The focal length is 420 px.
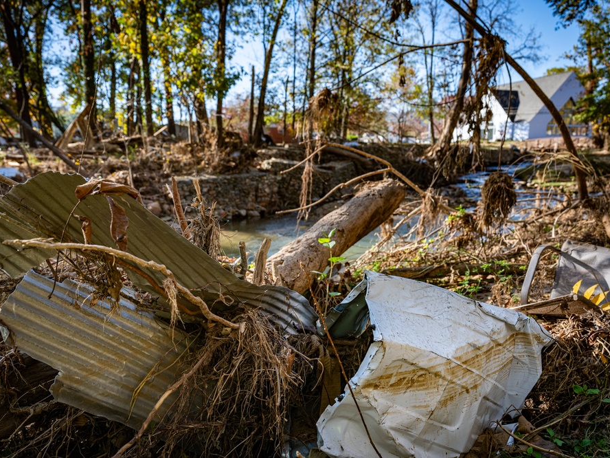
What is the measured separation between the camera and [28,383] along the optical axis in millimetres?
2206

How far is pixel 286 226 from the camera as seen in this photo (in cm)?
1112

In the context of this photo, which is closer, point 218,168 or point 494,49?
point 494,49

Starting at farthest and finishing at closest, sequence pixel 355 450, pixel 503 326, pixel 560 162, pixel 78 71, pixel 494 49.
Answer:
pixel 78 71 → pixel 560 162 → pixel 494 49 → pixel 503 326 → pixel 355 450

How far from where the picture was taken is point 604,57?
13.3 metres

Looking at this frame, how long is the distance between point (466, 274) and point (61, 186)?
389 cm

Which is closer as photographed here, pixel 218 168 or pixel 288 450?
pixel 288 450

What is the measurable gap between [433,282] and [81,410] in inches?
132

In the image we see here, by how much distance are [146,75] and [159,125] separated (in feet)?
23.8

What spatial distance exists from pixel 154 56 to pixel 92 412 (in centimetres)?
1391

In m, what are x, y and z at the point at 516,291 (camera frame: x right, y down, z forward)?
(2.09, 0.62, 4.11)

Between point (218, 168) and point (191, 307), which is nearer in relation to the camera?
point (191, 307)

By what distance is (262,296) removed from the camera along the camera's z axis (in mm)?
2449

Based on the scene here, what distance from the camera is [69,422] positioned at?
7.00ft

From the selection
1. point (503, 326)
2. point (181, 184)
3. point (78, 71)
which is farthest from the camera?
point (78, 71)

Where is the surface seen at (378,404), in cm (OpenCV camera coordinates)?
(34, 81, 193)

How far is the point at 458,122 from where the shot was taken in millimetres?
5937

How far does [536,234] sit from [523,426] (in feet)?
11.3

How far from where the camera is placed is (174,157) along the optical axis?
519 inches

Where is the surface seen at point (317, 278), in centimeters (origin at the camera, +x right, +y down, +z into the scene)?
(11, 43, 368)

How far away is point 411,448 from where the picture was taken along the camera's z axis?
195cm

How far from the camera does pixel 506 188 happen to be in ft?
16.2

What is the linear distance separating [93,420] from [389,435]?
5.06 ft
